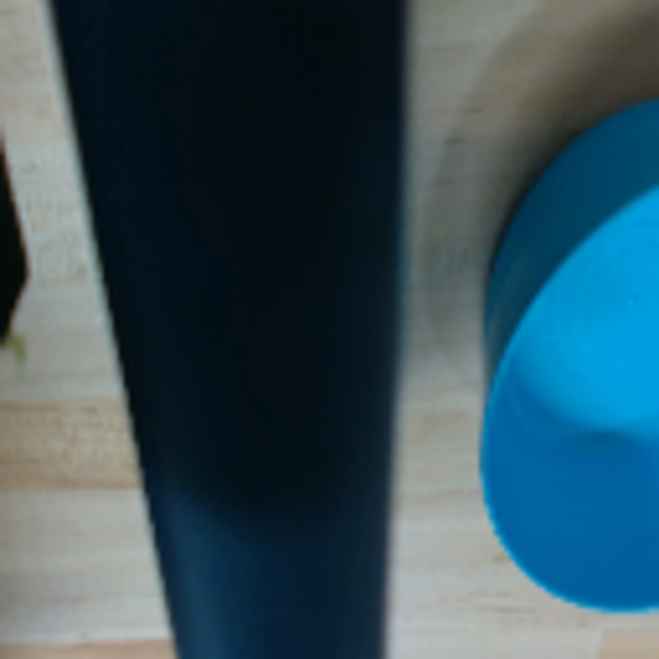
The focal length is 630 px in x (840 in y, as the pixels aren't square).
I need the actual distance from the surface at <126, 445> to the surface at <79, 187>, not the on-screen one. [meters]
0.079 m.

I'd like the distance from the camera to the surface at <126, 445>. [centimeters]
23.7 cm.

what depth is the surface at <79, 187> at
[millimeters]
189 mm.

